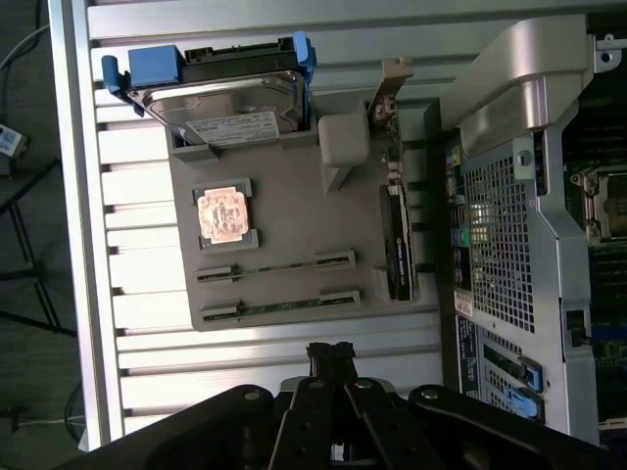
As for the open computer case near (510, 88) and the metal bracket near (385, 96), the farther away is the metal bracket.
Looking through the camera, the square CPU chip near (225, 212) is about 14 inches away.
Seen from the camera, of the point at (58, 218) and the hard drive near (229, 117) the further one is the point at (58, 218).
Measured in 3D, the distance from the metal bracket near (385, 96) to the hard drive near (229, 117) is 5 inches.
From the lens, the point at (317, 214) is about 14 inches away.
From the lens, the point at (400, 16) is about 15 inches away.
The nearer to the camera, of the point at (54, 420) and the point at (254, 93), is the point at (254, 93).
